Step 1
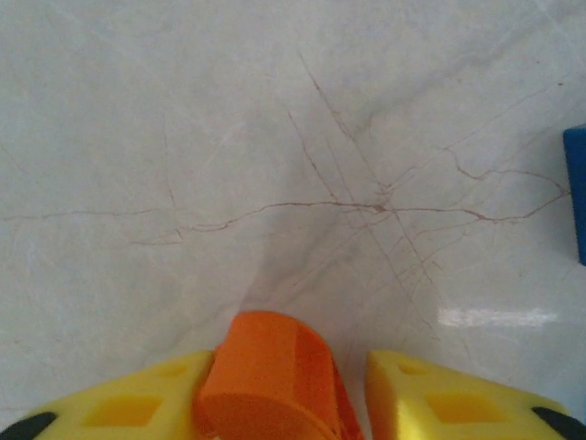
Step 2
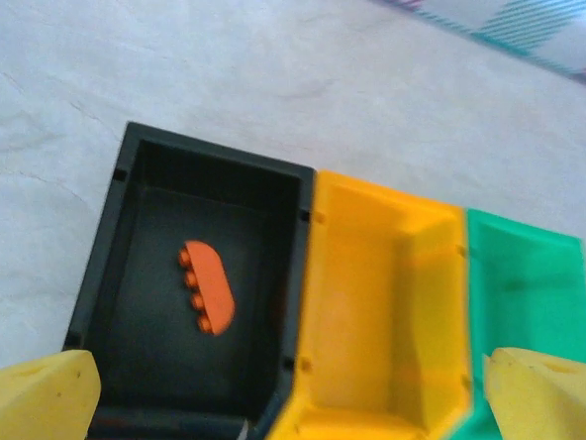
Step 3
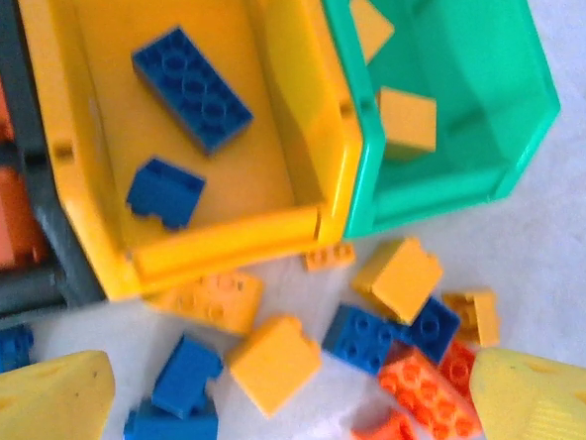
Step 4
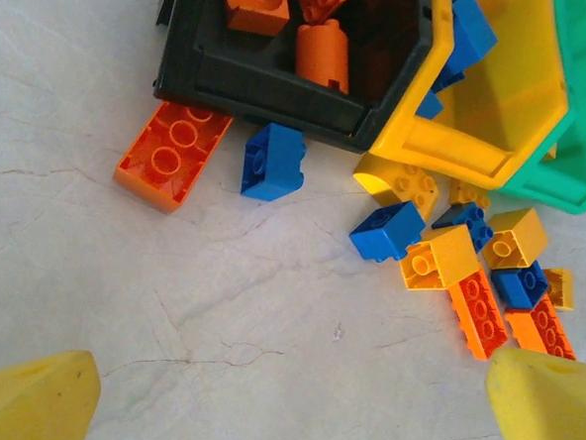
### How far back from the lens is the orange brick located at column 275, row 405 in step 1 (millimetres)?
About 67 millimeters

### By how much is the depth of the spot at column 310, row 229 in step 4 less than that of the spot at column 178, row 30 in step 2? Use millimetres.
111 millimeters

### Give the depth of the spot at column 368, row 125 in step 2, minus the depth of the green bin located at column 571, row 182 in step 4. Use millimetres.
74 millimeters

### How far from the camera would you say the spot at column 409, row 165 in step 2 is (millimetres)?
About 386 millimeters

